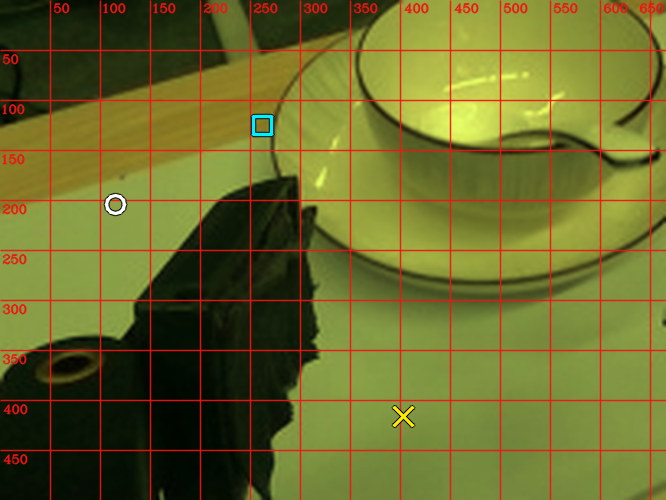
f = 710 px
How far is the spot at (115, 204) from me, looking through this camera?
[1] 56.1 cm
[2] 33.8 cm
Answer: 2
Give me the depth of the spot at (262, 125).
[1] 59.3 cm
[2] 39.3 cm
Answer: 2
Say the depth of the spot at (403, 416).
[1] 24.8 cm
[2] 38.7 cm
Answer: 1
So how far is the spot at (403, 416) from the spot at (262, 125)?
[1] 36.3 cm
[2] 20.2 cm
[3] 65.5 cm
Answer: 2
